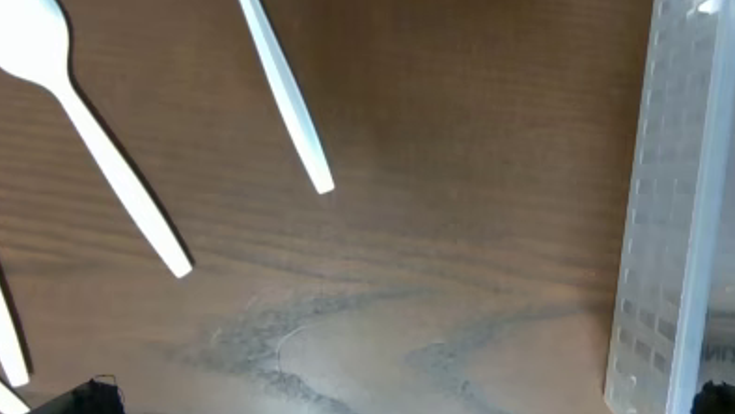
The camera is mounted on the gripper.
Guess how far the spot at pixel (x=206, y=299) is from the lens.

approx. 0.285 m

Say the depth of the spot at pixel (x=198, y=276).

approx. 0.284 m

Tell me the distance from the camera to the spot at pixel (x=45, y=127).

approx. 0.282 m

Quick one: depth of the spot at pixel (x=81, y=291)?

approx. 0.285 m

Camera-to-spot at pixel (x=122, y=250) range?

approx. 0.284 m

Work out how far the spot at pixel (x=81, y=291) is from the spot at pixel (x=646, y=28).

approx. 0.289 m

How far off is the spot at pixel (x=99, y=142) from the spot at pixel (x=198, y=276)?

approx. 0.076 m

